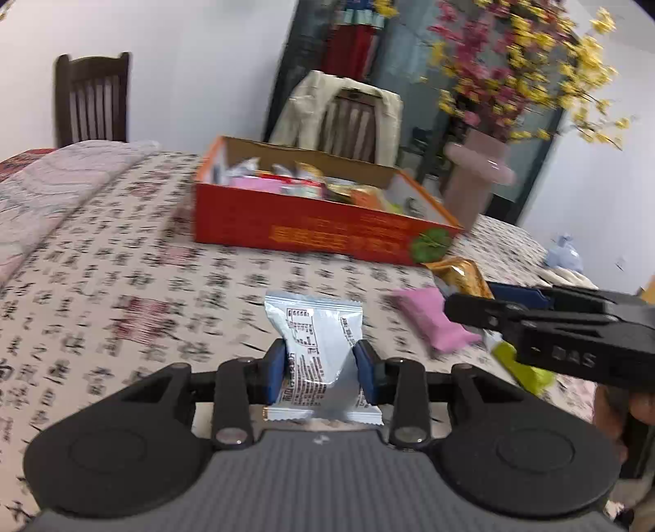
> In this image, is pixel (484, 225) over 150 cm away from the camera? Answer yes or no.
No
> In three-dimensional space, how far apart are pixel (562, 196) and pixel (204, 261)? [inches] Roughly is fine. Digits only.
112
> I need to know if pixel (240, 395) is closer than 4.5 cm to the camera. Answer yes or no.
No
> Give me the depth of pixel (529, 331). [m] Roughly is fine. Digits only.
0.10
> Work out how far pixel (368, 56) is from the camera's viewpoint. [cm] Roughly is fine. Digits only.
114
